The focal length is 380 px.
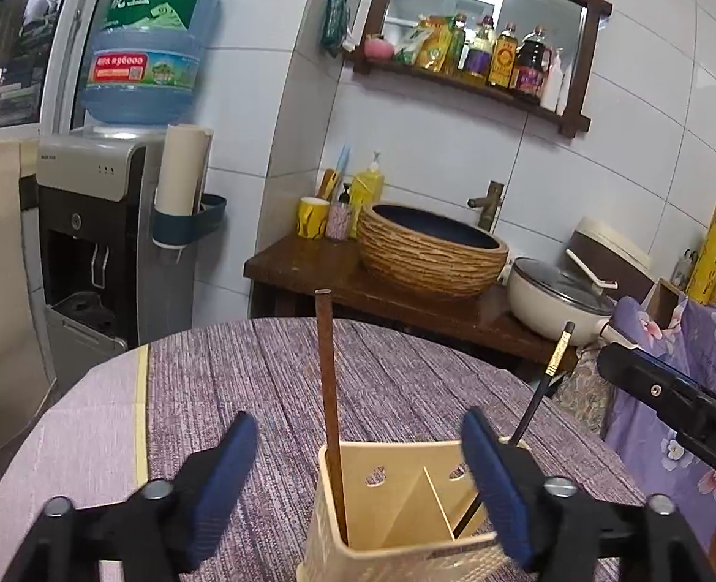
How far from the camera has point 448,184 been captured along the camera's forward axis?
3.629 ft

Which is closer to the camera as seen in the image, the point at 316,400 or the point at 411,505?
the point at 411,505

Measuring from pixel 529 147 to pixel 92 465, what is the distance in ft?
4.090

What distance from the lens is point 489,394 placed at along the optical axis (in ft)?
1.769

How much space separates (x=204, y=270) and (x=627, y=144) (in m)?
1.352

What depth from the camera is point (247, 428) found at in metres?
0.104

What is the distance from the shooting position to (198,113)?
2.503 feet

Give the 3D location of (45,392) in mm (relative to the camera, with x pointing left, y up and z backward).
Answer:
(864, -259, -738)

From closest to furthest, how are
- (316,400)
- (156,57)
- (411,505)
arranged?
(411,505) → (316,400) → (156,57)

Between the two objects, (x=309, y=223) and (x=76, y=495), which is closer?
(x=76, y=495)

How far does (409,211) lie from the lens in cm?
104.9

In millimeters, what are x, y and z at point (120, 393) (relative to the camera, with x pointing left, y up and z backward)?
(271, -112, -354)

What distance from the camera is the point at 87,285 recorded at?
0.731 m

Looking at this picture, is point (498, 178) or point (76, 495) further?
point (498, 178)

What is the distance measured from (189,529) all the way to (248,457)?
1.61 inches

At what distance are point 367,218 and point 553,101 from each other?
67.0 centimetres

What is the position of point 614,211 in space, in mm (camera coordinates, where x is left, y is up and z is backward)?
(-849, 282, -1023)

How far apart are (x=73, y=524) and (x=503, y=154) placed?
1.212m

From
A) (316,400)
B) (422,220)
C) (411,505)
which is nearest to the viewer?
(411,505)

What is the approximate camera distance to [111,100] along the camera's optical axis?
1.812ft

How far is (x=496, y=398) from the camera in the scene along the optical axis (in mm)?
533

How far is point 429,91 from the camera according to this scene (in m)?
1.020

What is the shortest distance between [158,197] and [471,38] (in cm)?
93.1
